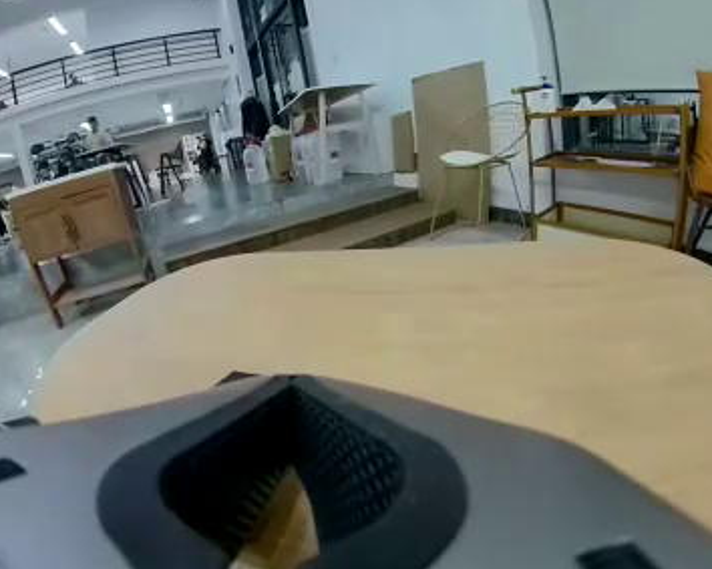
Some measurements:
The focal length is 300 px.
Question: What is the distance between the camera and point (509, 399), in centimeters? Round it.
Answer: 27

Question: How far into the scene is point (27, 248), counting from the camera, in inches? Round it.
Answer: 38

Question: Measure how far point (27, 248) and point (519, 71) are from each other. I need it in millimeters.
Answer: 2844

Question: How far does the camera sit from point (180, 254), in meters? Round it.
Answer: 1.57

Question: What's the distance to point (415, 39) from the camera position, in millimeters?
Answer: 1783

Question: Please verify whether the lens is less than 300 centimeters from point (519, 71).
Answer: yes

